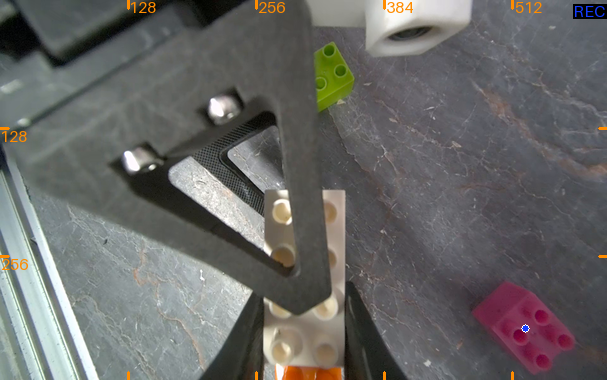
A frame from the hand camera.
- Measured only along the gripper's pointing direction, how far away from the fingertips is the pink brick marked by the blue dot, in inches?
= 0.6
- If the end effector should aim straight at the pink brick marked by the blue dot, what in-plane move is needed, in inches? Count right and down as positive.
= (5.3, 1.6)
